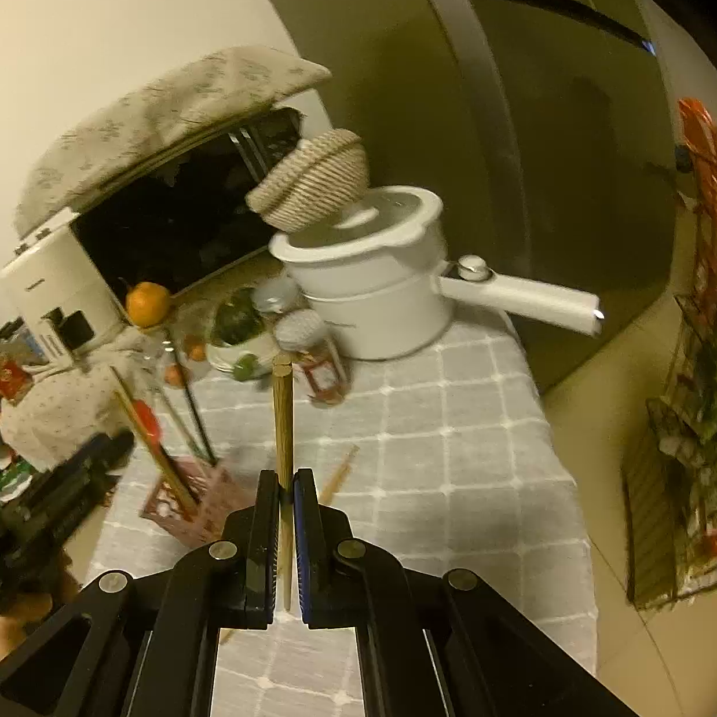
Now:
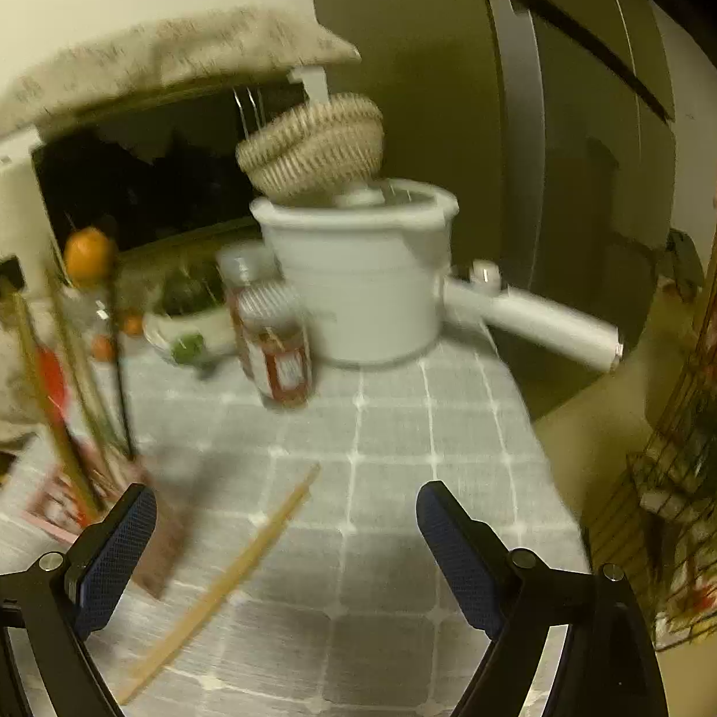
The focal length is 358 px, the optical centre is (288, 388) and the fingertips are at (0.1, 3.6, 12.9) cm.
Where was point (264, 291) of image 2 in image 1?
[293, 321]
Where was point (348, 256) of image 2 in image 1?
[352, 279]
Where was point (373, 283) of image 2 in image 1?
[378, 296]
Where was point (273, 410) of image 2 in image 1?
[319, 407]
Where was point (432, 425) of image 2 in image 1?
[445, 402]
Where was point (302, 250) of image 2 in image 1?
[316, 279]
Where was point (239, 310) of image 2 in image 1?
[277, 338]
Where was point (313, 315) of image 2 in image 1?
[337, 328]
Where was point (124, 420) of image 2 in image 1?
[201, 432]
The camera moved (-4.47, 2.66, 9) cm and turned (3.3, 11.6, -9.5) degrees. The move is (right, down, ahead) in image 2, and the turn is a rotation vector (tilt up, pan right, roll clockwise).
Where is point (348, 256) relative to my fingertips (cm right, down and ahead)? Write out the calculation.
Match in image 1: (352, 279)
Lens distortion: small
Without the rotation = (352, 279) rotated by (-3.3, -11.6, 9.5) degrees = (294, 309)
Parallax in x = 294 - 348 = -54 px
Pixels from centre = 294 - 288 = 6 px
Depth = (focal length · move right - pixels from centre · move ahead) / parallax = (358 · (-4.47) - 6 · 9) / (-54) = (-1600.26 - 54) / (-54) = -1654.26 / (-54) = 30.6 cm
Right of the camera ≈ 5.5 cm
Down from the camera ≈ -12.0 cm
From the fingertips = (right, down, depth) - fingertips = (5.5, -12.0, 30.6) - (0.1, 3.6, 12.9) = (5.4, -15.6, 17.7) cm
Between the fingers? no
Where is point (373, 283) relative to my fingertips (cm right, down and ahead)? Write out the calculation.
Match in image 1: (378, 296)
Lens distortion: small
Without the rotation = (378, 296) rotated by (-3.3, -11.6, 9.5) degrees = (315, 330)
Parallax in x = 315 - 373 = -58 px
Pixels from centre = 315 - 288 = 27 px
Depth = (focal length · move right - pixels from centre · move ahead) / parallax = (358 · (-4.47) - 27 · 9) / (-58) = (-1600.26 - 243) / (-58) = -1843.26 / (-58) = 31.8 cm
Right of the camera ≈ 7.9 cm
Down from the camera ≈ -9.8 cm
From the fingertips = (right, down, depth) - fingertips = (7.9, -9.8, 31.8) - (0.1, 3.6, 12.9) = (7.8, -13.4, 18.9) cm
Between the fingers? no
